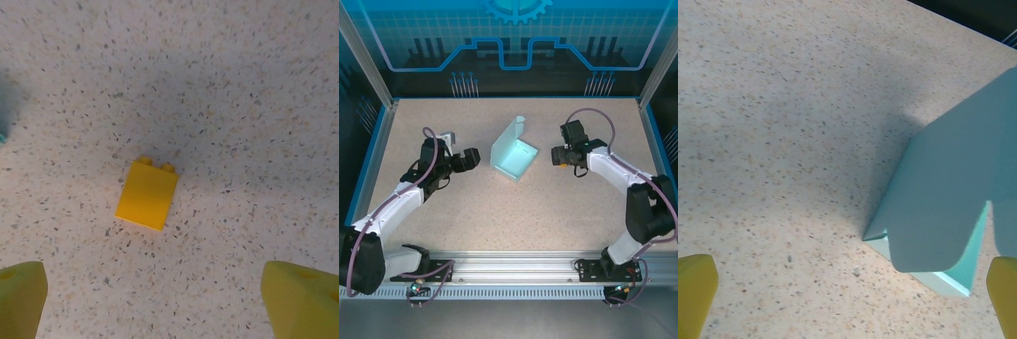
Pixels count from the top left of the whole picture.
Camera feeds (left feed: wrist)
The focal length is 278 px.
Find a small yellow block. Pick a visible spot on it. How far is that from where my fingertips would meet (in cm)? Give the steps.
Where the fingertips would meet: pixel (153, 274), depth ≈ 9.3 cm
Small yellow block: pixel (147, 193), depth ≈ 17.6 cm
Ahead = object depth − fingertip depth = 17.6 − 9.3 = 8.3 cm
Right of the fingertips ≈ -0.3 cm
Down from the fingertips ≈ -2.1 cm
Total distance = √(ahead² + right² + down²) = √(8.3² + (-0.3)² + (-2.1)²) = 8.6 cm
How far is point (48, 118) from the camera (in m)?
0.195
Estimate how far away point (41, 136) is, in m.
0.193
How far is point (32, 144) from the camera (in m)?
0.192
